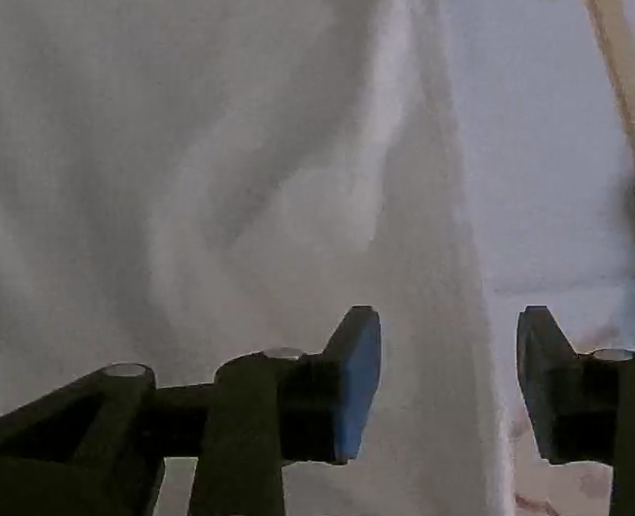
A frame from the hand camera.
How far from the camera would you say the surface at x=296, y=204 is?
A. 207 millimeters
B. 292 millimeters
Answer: A.
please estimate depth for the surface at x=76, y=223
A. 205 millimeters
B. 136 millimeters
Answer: A.
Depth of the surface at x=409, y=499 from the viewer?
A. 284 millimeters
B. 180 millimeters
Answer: B.
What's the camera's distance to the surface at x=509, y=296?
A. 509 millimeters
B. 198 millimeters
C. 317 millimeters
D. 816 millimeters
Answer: B.
